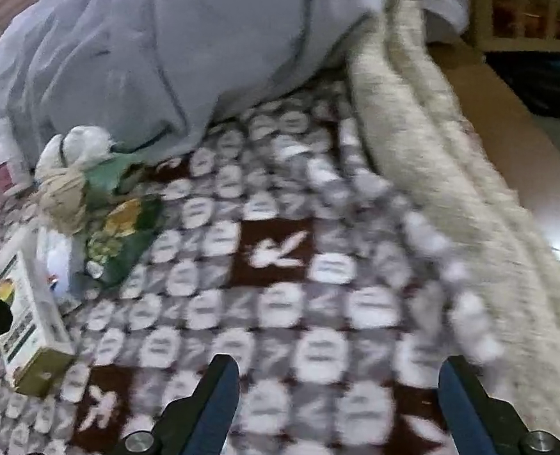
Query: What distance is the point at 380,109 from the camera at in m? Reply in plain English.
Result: Depth: 0.219 m.
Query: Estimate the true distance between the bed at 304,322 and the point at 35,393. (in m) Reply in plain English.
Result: 0.199 m or so.
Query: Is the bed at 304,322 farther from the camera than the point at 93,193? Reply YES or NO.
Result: NO
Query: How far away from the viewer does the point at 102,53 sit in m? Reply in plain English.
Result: Looks like 0.322 m.
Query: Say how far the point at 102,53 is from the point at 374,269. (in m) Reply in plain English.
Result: Approximately 0.314 m.
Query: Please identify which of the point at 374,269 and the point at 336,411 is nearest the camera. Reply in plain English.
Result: The point at 336,411, it seems.
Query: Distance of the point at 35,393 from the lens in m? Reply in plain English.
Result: Close to 0.219 m.
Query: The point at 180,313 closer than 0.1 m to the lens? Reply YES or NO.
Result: NO
